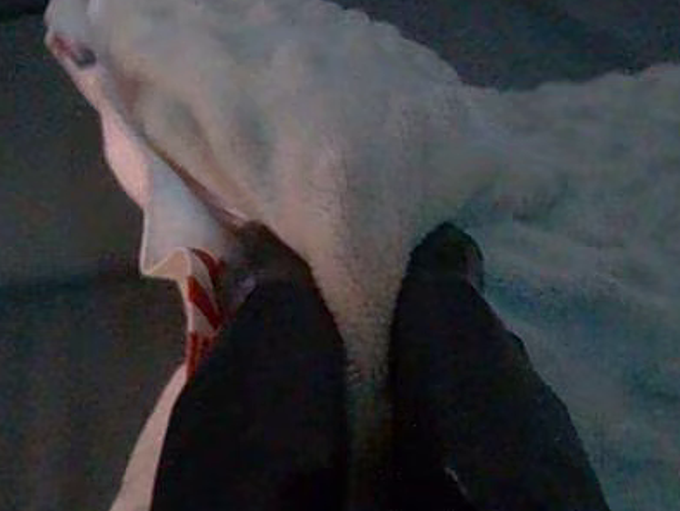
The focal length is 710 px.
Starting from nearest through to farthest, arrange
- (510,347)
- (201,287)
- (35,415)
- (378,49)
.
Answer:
(510,347) → (201,287) → (378,49) → (35,415)

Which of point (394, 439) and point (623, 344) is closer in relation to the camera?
point (394, 439)

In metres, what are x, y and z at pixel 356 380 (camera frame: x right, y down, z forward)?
(0.002, 0.013, 0.072)

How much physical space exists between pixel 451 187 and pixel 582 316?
0.03 meters

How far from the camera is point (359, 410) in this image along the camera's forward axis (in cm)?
7.1

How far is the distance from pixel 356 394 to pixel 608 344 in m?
0.05

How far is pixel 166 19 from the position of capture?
0.14 m

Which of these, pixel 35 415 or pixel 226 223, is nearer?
pixel 226 223

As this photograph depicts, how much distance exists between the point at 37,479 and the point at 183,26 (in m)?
0.17

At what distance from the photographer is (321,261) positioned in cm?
7.6

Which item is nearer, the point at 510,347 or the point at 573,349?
the point at 510,347

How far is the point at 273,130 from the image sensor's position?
0.313 feet

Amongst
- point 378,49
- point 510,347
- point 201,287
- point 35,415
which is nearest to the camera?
point 510,347

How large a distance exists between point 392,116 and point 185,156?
3.5 cm

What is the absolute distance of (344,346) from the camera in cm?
7.1

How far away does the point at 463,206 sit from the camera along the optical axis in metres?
0.10

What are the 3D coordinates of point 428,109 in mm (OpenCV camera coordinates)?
(13, -21, 100)

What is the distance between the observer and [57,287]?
0.955 ft

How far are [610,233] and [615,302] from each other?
2.2 cm

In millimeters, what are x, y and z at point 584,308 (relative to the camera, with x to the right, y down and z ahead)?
(36, 8, 107)

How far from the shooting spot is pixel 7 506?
220 mm

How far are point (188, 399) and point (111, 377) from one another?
206 mm

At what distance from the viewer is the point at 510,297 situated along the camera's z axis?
104 millimetres
